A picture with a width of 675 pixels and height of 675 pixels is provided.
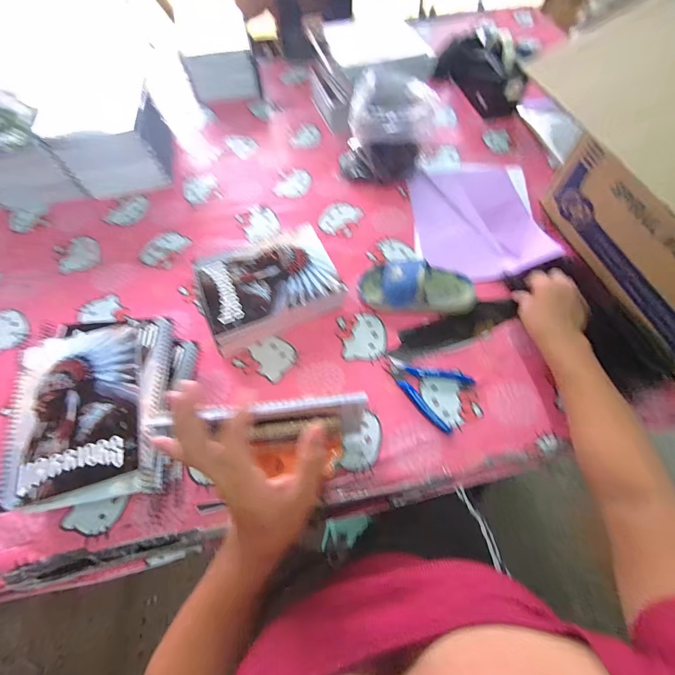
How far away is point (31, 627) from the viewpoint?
3.503 feet

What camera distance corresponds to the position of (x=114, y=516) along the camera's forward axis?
0.408 m

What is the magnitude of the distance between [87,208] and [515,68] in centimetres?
91.1

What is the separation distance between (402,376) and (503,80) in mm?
686

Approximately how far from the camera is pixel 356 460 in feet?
1.400

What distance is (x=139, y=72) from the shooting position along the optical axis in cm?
137.7

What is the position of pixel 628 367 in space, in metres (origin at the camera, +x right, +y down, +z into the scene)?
(0.403, 0.041, 0.469)

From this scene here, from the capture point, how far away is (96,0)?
121.9 centimetres

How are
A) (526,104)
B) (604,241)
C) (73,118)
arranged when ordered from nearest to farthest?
(604,241) < (526,104) < (73,118)

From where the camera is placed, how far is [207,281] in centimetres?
51.2

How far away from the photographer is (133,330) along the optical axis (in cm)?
45.3

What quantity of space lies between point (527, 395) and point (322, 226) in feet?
1.419

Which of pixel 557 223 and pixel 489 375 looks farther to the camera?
pixel 557 223

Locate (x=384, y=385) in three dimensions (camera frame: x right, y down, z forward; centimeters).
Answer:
(6.6, 6.8, 47.9)

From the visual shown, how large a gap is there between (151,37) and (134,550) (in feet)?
5.803

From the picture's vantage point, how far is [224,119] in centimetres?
80.1

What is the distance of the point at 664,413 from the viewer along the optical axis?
1.571 feet

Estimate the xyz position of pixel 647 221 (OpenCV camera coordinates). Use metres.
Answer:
(0.423, -0.158, 0.463)

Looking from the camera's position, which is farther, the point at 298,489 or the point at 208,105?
the point at 208,105

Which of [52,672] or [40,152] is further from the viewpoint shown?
[52,672]

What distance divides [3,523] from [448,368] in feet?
1.947

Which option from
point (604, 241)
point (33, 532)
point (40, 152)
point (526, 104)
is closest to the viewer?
point (33, 532)

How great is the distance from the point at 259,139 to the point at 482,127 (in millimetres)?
507
